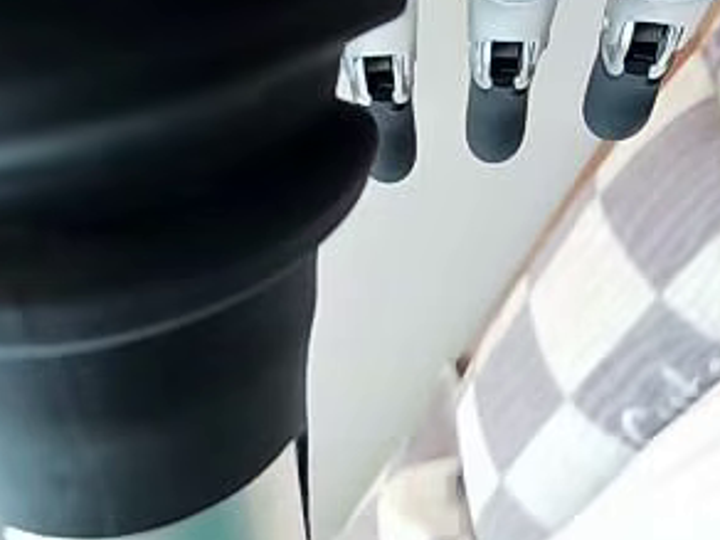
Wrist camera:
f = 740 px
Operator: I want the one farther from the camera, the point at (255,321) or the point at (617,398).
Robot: the point at (617,398)
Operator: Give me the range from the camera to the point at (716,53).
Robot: 21.8 inches
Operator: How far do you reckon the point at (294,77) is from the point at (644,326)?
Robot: 21.4 inches
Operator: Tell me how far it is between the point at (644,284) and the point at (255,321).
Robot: 21.3 inches
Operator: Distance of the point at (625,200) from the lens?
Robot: 23.6 inches
